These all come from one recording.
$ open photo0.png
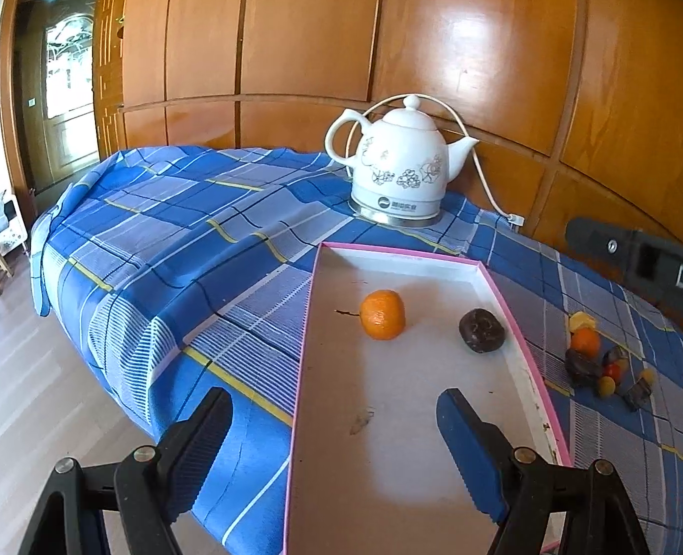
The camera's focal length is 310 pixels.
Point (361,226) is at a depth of 17 inches.
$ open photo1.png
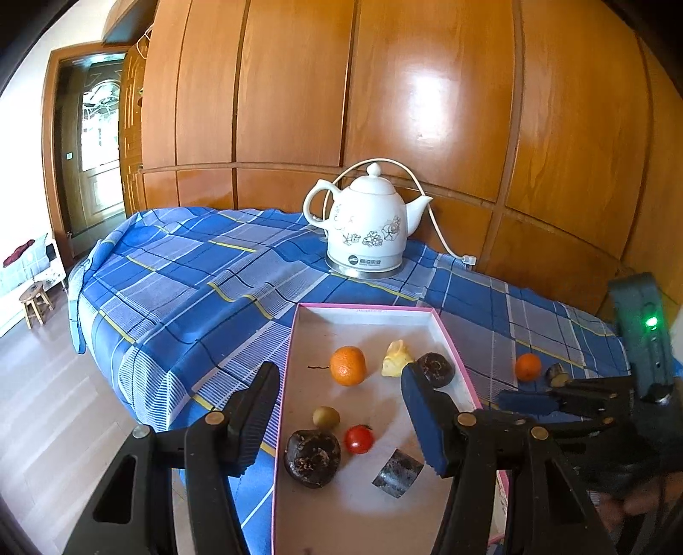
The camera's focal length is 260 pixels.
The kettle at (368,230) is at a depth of 17 inches.
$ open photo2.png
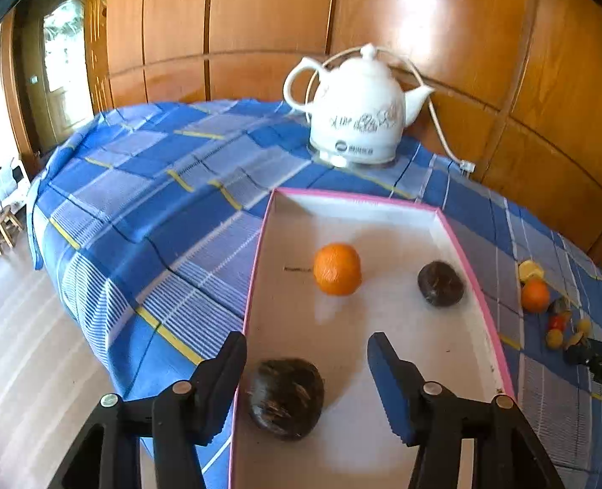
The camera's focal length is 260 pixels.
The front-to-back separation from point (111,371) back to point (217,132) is 13 inches.
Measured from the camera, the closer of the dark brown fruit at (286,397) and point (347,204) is the dark brown fruit at (286,397).
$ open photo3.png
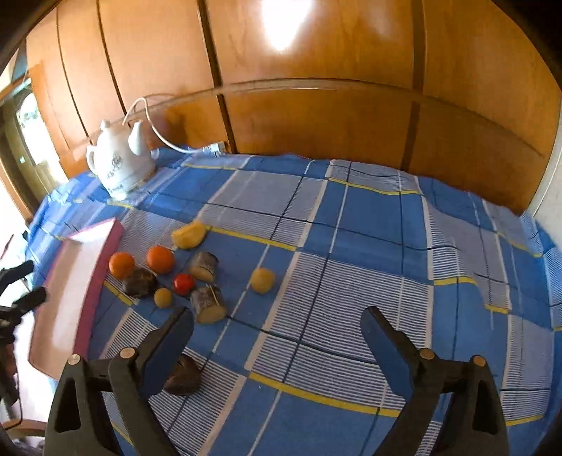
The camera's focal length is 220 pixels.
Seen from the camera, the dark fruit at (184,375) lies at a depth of 6 inches.
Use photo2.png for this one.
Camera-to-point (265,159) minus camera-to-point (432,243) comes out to 4 inches.
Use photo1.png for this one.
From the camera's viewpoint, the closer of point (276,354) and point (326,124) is point (276,354).
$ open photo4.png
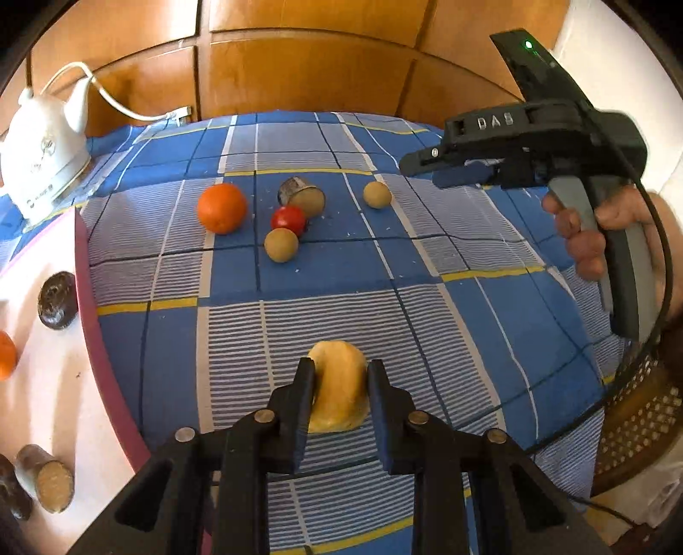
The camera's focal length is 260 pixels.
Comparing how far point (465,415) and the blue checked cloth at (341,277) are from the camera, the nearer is point (465,415).
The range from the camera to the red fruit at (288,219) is 7 inches.
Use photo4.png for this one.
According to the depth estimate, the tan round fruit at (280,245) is 7 inches from the camera.
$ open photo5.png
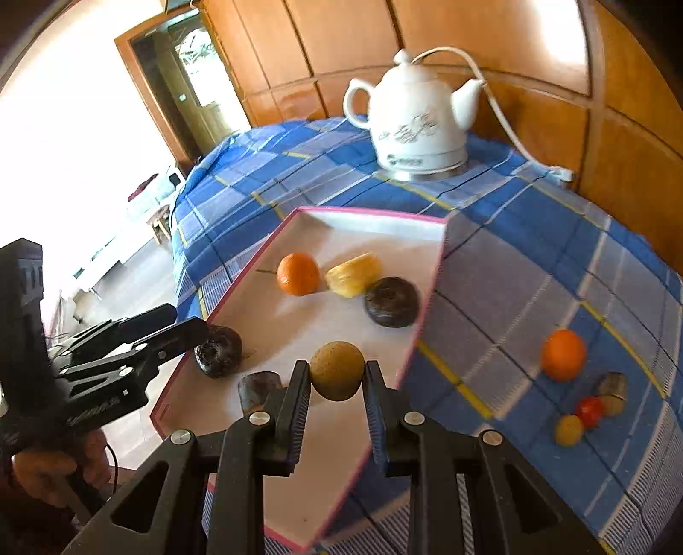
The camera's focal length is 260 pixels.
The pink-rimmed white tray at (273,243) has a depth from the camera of 12 inches.
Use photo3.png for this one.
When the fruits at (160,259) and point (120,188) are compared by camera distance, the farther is point (120,188).
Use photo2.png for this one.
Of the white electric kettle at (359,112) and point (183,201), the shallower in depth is point (183,201).
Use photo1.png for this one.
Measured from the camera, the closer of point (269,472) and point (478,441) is point (478,441).
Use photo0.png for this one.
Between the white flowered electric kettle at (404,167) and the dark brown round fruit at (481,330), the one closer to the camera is the dark brown round fruit.
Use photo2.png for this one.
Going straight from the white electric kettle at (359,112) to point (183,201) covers 10 inches.
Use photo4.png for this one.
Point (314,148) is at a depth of 11 inches.
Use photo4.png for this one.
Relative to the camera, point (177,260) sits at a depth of 7 inches.
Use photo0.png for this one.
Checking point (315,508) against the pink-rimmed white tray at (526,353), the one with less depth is point (315,508).
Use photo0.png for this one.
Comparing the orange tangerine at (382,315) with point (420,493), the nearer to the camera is point (420,493).
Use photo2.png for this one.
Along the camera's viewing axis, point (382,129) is 13 inches out.
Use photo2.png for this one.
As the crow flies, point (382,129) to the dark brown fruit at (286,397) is 14 inches.
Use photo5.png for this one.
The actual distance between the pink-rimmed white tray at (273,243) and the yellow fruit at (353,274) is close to 5 inches.
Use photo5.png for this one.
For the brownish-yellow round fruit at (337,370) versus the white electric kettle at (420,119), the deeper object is the white electric kettle.
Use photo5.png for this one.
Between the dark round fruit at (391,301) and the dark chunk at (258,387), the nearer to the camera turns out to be the dark chunk.
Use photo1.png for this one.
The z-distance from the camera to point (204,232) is 25 inches.
